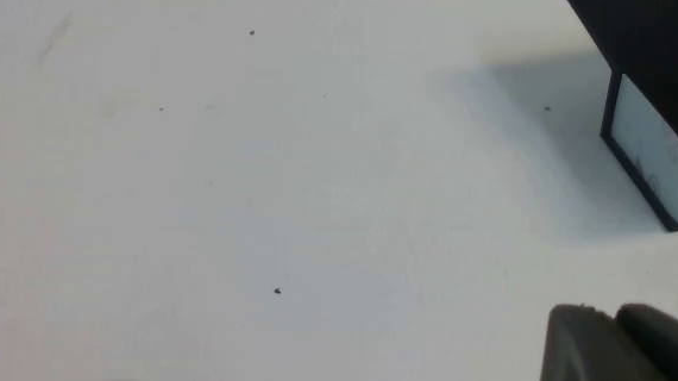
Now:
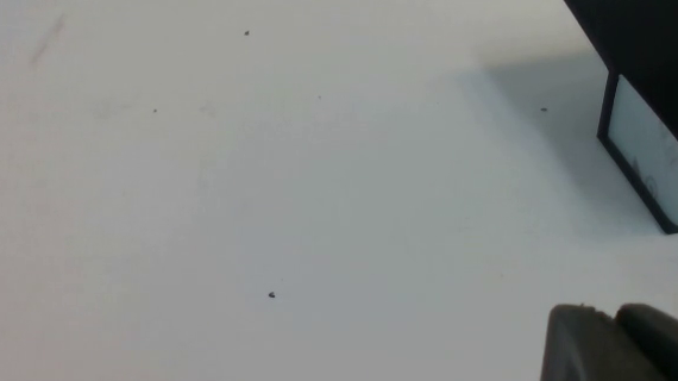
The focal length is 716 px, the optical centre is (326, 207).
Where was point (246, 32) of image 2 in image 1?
[251, 32]
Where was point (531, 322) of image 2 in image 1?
[533, 319]
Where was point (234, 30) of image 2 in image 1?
[239, 29]
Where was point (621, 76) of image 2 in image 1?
[624, 76]
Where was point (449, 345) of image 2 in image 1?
[452, 342]
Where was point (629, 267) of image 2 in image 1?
[632, 265]
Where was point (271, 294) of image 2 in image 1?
[276, 290]
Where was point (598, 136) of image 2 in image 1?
[601, 134]
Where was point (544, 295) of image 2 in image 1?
[546, 293]
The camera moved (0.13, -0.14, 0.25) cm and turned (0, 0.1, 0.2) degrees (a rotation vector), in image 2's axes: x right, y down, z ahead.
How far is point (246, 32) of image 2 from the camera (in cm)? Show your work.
In image 1: (251, 32)
Lens distortion: small
With the camera's turn undone = (251, 32) rotated by (0, -0.1, -0.2) degrees = (249, 32)
Parallax in x = 249 − 246 = 3 px, too small to triangulate
Estimated depth ≈ 49.0 cm
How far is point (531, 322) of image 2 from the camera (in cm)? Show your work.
In image 1: (533, 319)
Lens distortion: small
With the camera's turn undone = (533, 319) rotated by (0, -0.1, -0.2) degrees = (532, 318)
Parallax in y = 318 − 322 = -4 px, too small to triangulate
Estimated depth ≈ 29.3 cm
